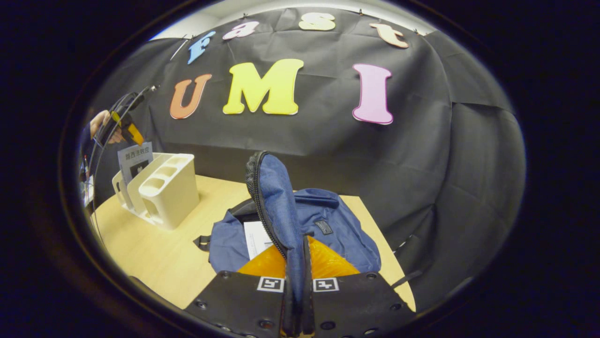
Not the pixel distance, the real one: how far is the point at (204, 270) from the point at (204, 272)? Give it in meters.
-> 0.006 meters.
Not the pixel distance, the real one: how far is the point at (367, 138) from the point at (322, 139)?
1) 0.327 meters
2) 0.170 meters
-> 2
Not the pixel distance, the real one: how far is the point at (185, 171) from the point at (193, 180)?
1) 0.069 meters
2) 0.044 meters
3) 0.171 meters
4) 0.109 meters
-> 1
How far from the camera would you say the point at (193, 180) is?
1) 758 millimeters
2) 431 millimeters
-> 2
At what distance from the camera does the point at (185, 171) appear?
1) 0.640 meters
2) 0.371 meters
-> 2
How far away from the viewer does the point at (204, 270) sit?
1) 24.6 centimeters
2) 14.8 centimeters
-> 1
